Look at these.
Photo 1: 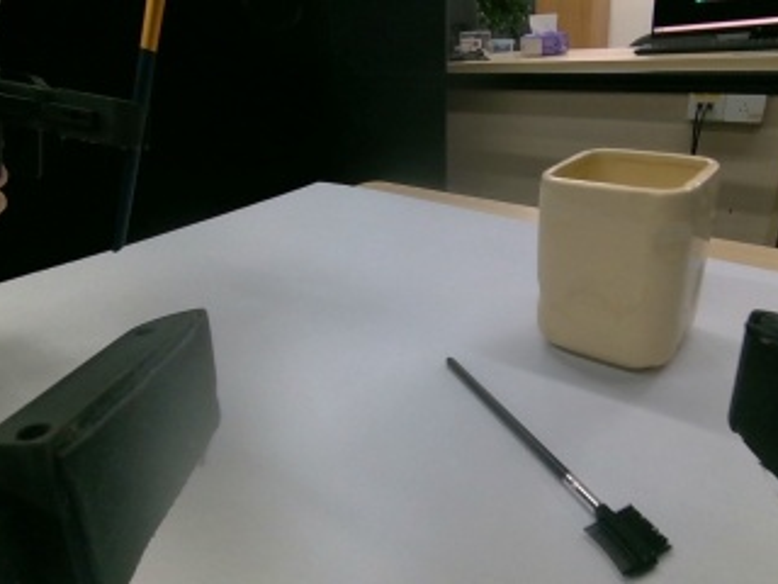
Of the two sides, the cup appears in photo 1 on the right.
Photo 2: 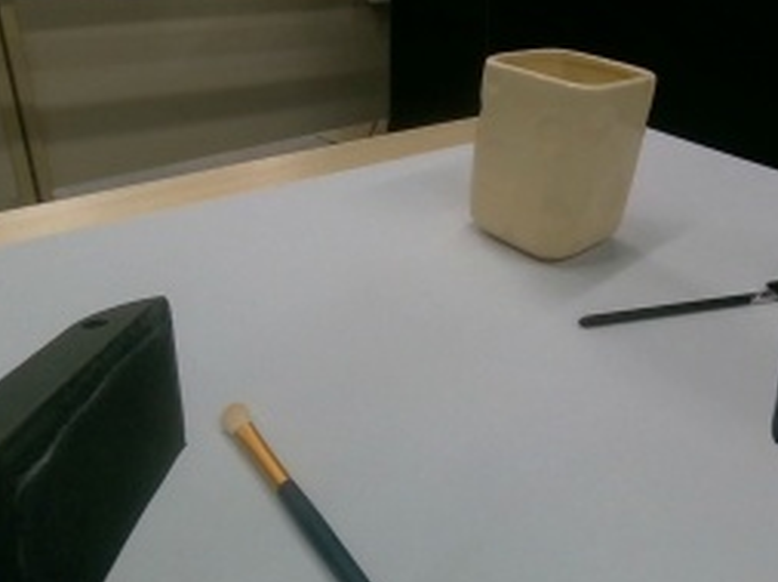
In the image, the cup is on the right.
